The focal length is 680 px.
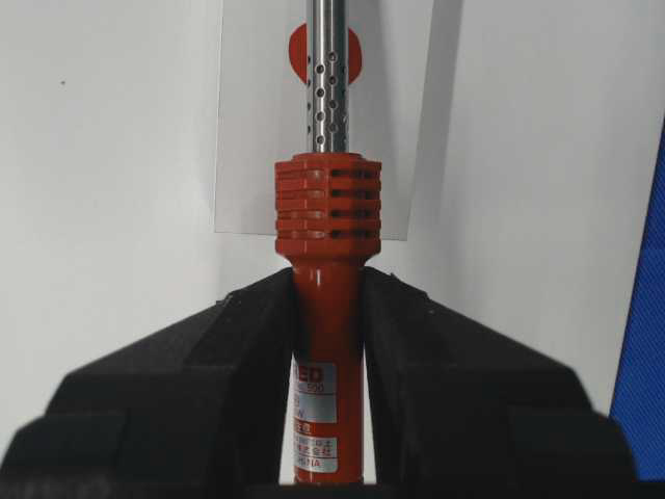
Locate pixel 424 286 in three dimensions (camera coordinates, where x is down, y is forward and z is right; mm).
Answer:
(9, 219, 31)

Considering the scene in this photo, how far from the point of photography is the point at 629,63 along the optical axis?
8.38 inches

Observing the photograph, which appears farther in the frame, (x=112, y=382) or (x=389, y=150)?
(x=389, y=150)

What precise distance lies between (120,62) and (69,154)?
1.17 inches

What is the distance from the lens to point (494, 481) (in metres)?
0.068

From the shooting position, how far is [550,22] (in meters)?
0.205

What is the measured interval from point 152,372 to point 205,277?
12.7 cm

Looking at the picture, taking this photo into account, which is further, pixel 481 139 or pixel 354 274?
pixel 481 139

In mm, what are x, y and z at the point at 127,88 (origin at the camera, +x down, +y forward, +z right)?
(-48, 190, -57)

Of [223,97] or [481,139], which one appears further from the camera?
[481,139]

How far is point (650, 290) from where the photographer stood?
0.801ft

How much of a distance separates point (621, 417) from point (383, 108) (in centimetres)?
15.4

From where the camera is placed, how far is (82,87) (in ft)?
0.618

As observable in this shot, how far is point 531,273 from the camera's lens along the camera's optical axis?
8.83 inches

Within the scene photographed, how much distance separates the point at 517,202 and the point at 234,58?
100 mm

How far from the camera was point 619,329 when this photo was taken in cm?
23.5

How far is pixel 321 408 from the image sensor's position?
0.494ft

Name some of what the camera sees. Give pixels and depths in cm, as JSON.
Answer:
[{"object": "soldering iron", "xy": [327, 208], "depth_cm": 14.5}]
